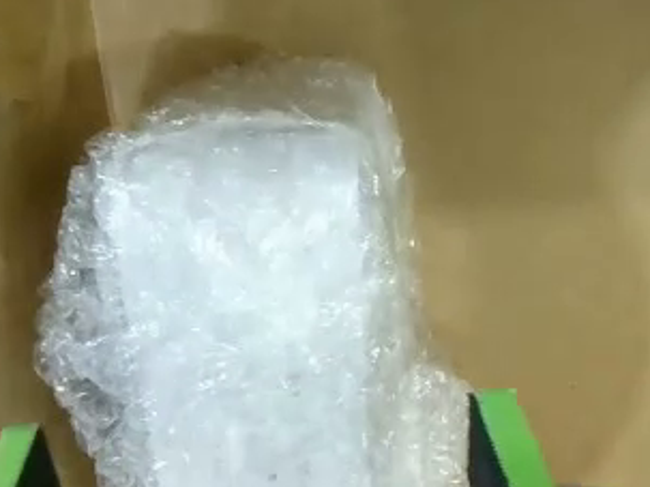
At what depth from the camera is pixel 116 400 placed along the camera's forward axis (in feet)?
0.453

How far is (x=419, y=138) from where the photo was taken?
0.657 ft

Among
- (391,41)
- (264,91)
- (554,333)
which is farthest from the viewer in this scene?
(554,333)

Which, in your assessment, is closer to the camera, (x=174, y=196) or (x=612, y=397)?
(x=174, y=196)

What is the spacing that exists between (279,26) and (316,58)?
0.012 metres

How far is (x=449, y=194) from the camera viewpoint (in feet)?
0.676

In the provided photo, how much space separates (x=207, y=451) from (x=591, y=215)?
12.2 cm

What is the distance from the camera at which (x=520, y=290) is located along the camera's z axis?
21.5cm

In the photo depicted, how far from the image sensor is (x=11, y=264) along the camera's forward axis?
6.21 inches

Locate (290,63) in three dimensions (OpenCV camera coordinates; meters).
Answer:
(-0.008, -0.042, 0.178)

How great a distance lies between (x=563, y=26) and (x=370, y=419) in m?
0.108

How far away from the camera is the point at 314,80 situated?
16.4 centimetres

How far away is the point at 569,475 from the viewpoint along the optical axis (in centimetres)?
24.1

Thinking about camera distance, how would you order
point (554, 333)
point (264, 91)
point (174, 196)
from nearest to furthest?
point (174, 196) → point (264, 91) → point (554, 333)

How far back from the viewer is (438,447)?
17.0 cm

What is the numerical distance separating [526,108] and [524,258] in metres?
0.042

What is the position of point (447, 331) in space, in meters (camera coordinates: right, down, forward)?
(0.035, 0.025, 0.222)

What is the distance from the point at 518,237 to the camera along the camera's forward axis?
8.22 inches

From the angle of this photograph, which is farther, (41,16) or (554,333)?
(554,333)

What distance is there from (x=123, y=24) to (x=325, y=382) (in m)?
0.110

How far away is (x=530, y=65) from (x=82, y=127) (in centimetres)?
11.5

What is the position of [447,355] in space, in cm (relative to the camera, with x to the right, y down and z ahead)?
(3.6, 3.3, 22.5)

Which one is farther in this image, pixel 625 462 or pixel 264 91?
pixel 625 462
